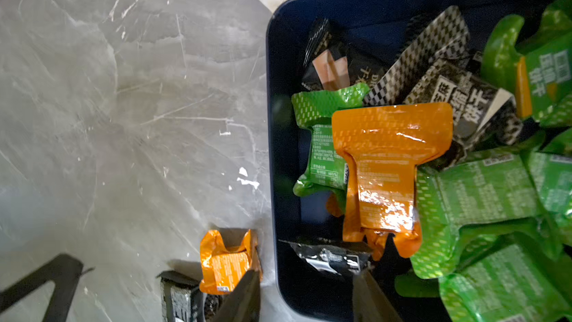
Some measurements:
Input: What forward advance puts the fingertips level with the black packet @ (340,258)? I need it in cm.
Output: Approx. 3.4 centimeters.
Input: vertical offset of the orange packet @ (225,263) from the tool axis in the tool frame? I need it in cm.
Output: Down: 9.5 centimeters.
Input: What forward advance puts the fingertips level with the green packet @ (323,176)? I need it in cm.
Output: Approx. 8.4 centimeters.
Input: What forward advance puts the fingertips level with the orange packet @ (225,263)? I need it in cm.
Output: Approx. 8.5 centimeters.
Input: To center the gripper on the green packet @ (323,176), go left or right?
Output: Right.
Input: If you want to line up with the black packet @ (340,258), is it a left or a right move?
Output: Right.
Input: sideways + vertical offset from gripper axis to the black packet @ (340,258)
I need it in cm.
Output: Right: 2.2 centimeters, then down: 2.7 centimeters.
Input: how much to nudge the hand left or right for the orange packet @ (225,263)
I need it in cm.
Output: Left: 7.1 centimeters.
